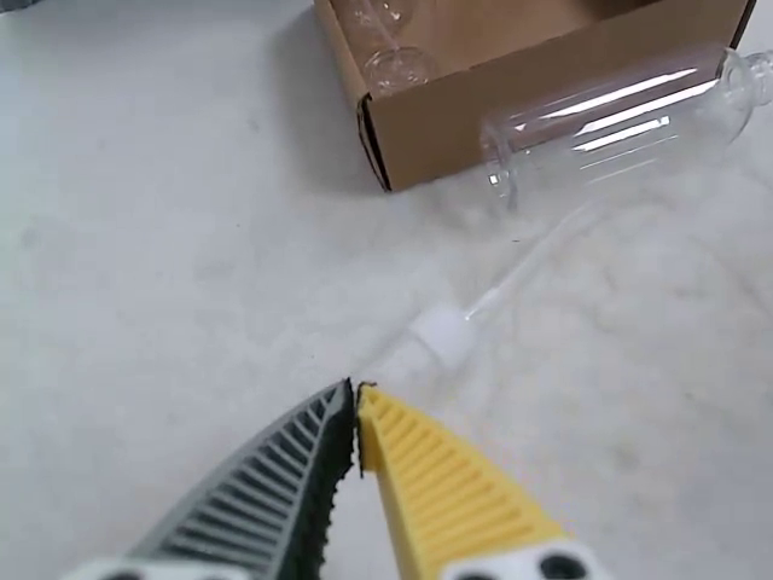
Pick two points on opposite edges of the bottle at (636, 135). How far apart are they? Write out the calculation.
Physical span ≈ 4.2 cm
Edges: (617, 75), (649, 174)
Span in the image = √((649 − 617)² + (174 − 75)²) = 104 px
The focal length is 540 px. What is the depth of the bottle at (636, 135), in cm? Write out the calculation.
Distance from the camera = focal length × physical span / span in the image = 540 × 4.2 / 104 = 21.8 cm
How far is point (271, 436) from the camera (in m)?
0.109
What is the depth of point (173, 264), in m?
0.250
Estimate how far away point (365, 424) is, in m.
0.122
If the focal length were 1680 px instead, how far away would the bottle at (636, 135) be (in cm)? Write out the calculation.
Distance from the camera = focal length × physical span / span in the image = 1680 × 4.2 / 104 = 67.8 cm
